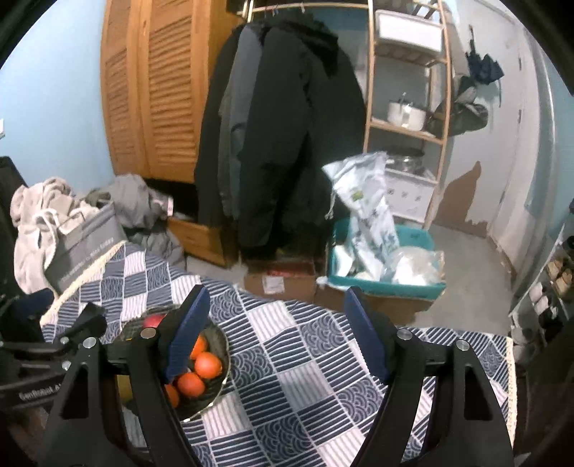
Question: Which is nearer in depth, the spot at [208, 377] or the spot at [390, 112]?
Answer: The spot at [208, 377].

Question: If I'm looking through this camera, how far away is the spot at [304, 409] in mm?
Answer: Approx. 266mm.

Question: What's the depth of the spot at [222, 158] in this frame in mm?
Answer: Approx. 615mm.

